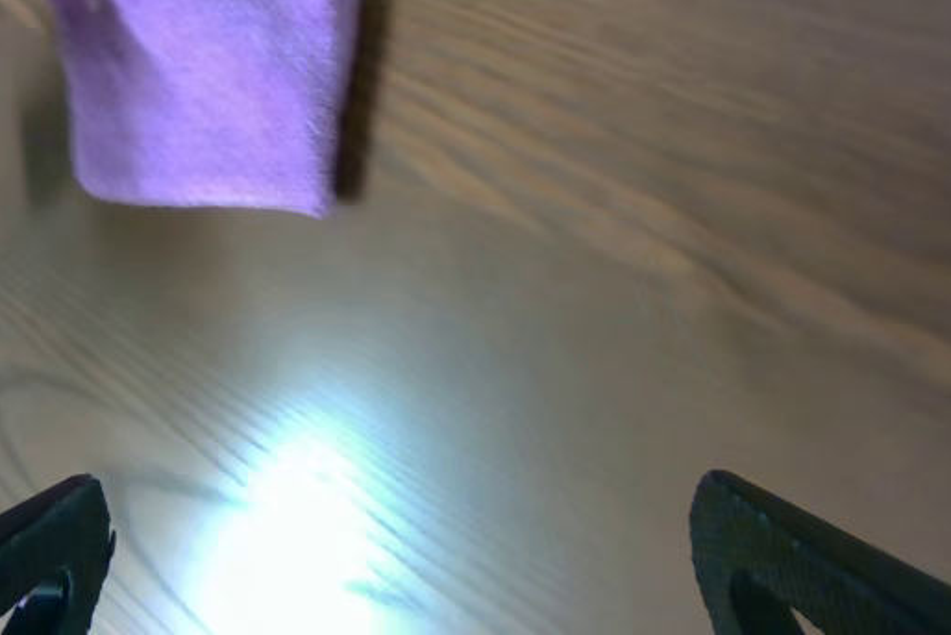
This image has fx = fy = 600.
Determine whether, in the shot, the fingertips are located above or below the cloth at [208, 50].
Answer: Below.
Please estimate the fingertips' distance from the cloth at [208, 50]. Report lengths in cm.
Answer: 25.4 cm.
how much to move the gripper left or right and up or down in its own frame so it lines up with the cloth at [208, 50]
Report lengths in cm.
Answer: Left: 8.7 cm and up: 6.1 cm.
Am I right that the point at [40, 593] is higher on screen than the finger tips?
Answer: No.
